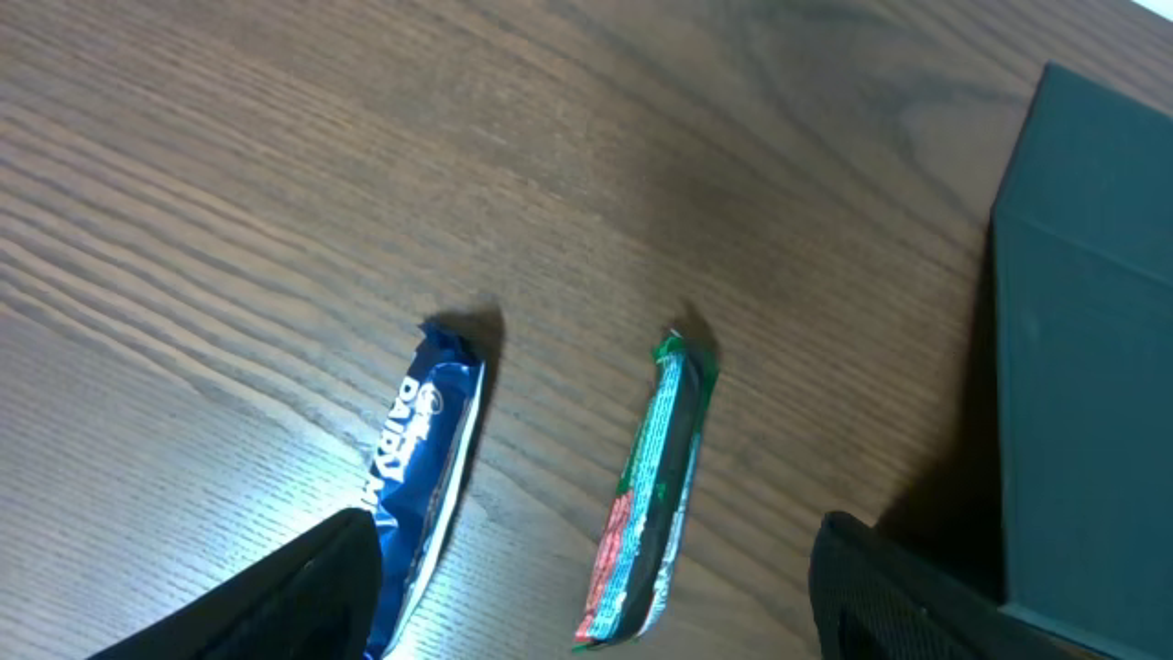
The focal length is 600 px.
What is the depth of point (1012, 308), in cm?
25.7
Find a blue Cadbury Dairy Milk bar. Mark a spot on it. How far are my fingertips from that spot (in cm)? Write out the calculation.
Where the fingertips would meet: at (584, 542), depth: about 9.5 cm
Blue Cadbury Dairy Milk bar: at (422, 451), depth: about 23.9 cm
Ahead = object depth - fingertip depth = 23.9 - 9.5 = 14.4 cm
Right of the fingertips: about -6.7 cm
Down from the fingertips: about 1.5 cm
Straight-line distance = sqrt(ahead^2 + right^2 + down^2) = sqrt(14.4^2 + (-6.7)^2 + 1.5^2) = 16.0 cm
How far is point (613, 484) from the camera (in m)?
0.27
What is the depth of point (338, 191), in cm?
26.0
